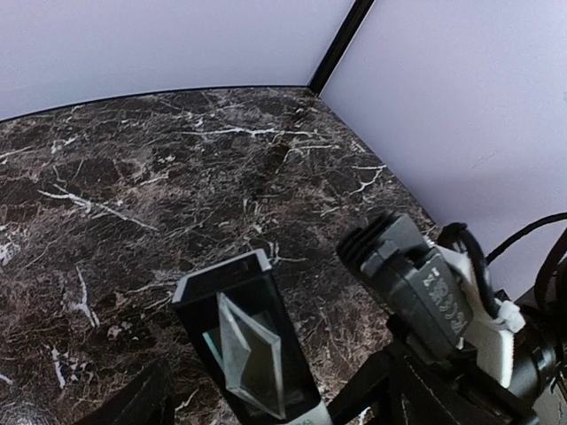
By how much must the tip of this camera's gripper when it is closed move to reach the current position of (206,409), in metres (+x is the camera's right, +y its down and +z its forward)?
(-0.069, 0.133, 0.152)

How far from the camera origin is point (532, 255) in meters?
0.49

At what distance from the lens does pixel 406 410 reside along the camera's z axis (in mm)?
68

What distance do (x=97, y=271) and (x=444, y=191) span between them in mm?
687

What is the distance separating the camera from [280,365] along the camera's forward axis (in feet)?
0.26

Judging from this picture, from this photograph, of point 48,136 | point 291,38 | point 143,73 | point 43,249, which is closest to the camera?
point 43,249

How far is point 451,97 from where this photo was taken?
1.827 feet

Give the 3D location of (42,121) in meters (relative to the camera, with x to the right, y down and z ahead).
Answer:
(-0.364, -0.144, 0.362)

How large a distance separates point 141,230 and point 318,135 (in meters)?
0.41

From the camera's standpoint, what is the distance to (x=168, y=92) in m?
0.52

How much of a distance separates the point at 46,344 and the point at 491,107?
0.80m

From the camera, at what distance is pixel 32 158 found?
1.054 ft

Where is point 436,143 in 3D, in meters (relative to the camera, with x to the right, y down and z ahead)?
(0.366, -0.160, 0.616)

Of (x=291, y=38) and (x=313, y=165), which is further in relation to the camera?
(x=291, y=38)

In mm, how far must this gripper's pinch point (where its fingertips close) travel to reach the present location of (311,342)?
260

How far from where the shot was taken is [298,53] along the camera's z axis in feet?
2.22

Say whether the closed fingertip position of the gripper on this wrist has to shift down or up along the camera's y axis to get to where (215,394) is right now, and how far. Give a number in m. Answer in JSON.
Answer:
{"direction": "down", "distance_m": 0.122}

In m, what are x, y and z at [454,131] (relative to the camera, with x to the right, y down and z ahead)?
(0.392, -0.181, 0.575)

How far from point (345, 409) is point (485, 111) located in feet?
2.10

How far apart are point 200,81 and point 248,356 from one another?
608 millimetres

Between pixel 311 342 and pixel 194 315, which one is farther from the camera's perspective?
pixel 311 342

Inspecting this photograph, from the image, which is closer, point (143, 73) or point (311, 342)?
point (311, 342)

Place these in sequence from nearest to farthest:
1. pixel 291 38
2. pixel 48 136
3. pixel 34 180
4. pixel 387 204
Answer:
pixel 34 180 → pixel 48 136 → pixel 387 204 → pixel 291 38

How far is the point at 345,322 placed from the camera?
364mm

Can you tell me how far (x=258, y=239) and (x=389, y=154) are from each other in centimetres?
48.4

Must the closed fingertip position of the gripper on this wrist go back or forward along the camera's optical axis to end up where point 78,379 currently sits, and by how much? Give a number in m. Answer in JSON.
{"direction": "forward", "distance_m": 0.118}

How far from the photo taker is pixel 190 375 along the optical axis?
0.26 m
